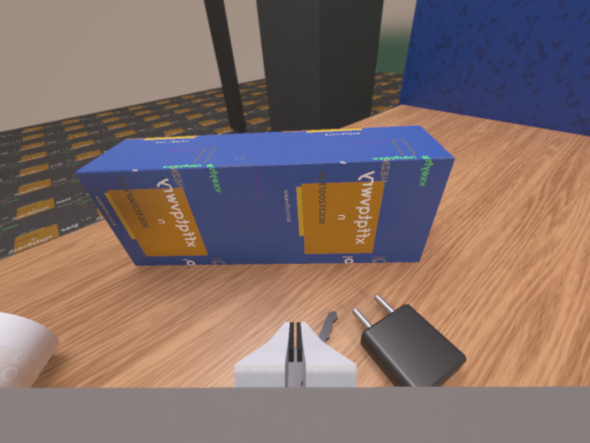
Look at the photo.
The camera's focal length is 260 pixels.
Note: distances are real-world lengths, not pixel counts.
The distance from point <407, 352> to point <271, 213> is 4.5 inches.
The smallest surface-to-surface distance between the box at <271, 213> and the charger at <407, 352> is 1.4 inches.
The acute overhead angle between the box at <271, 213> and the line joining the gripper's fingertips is 2 degrees.
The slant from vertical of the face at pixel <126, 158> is 90 degrees.
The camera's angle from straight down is 52 degrees.
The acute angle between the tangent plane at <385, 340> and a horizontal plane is 0 degrees.
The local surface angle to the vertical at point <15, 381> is 0 degrees.
